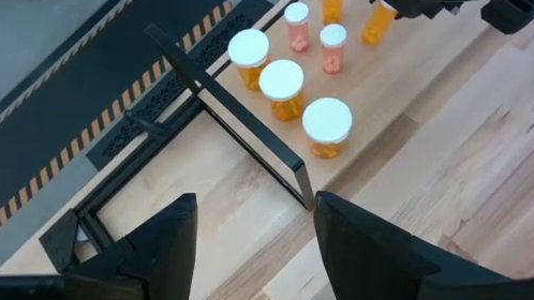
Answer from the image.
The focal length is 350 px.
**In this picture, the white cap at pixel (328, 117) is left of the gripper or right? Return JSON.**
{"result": "right"}

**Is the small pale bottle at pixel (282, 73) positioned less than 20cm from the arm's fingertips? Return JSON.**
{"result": false}

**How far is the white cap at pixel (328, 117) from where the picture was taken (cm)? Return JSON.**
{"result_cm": 32.7}

